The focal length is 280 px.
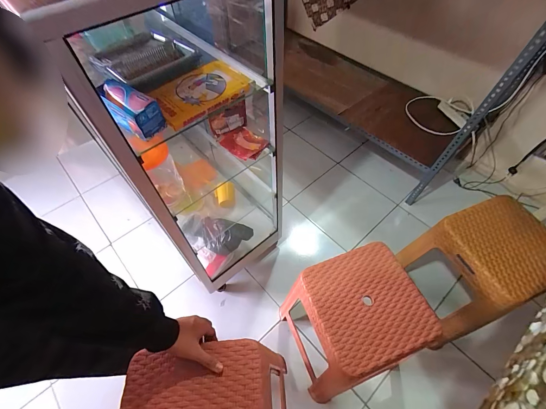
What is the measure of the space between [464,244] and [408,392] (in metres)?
0.598

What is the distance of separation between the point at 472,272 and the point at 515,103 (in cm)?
99.7

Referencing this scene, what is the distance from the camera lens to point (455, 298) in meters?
1.180

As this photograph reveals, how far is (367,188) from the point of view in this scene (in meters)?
1.592

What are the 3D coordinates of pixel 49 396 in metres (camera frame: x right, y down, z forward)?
(-0.847, 0.727, 1.041)

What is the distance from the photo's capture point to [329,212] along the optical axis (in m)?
1.367

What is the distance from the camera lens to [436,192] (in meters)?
1.550

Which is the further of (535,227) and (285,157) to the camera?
(285,157)

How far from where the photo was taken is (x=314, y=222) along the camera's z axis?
137.5 centimetres

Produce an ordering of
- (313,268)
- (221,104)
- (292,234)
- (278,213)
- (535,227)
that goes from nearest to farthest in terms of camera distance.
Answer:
1. (221,104)
2. (313,268)
3. (535,227)
4. (278,213)
5. (292,234)

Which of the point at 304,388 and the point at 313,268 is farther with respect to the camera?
the point at 304,388

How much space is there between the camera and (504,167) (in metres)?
1.458

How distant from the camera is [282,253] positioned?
129.4 cm

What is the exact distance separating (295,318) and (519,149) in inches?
54.66

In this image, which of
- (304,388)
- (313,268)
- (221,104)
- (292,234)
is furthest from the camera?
(292,234)

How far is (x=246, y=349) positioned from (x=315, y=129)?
1.494 meters

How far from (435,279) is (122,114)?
4.382ft

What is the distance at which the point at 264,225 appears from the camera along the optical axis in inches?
47.38

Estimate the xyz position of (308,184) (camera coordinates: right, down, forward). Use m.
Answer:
(0.207, -0.117, 1.593)

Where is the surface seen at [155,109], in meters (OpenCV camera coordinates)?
(-0.214, -0.173, 0.501)

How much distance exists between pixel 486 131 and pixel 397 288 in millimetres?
1210

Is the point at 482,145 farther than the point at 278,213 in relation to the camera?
Yes

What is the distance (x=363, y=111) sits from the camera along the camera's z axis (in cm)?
158.5
